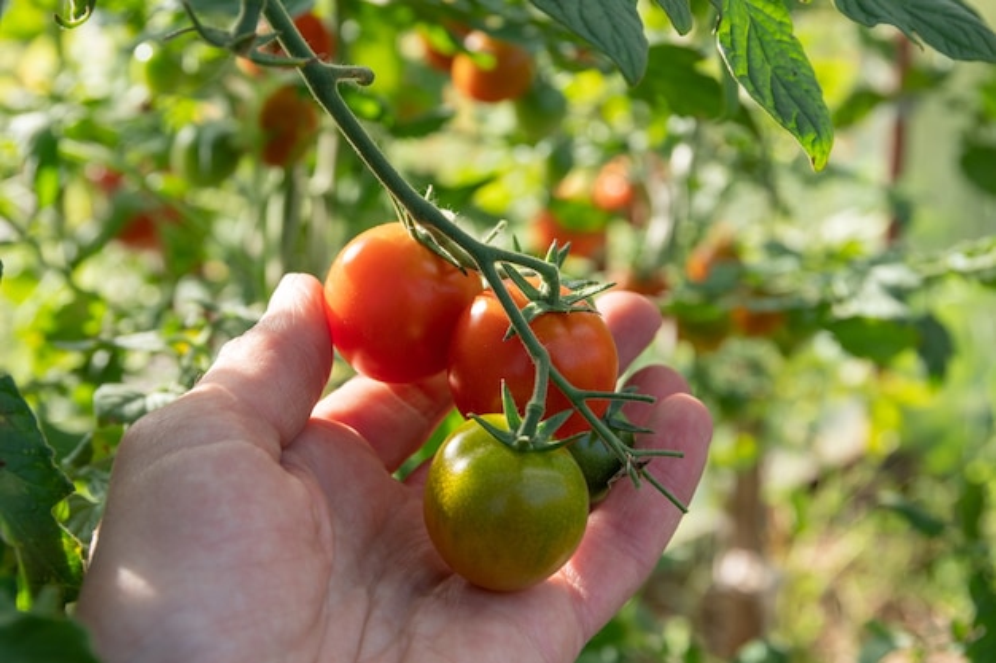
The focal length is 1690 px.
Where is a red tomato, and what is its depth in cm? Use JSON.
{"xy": [516, 366], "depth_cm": 38.7}
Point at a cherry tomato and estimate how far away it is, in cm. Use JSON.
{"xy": [503, 509], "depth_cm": 36.7}
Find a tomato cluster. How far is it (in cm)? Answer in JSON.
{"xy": [481, 356], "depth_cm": 38.8}
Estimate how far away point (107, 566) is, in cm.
34.2
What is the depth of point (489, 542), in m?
0.371
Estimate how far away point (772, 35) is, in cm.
33.8
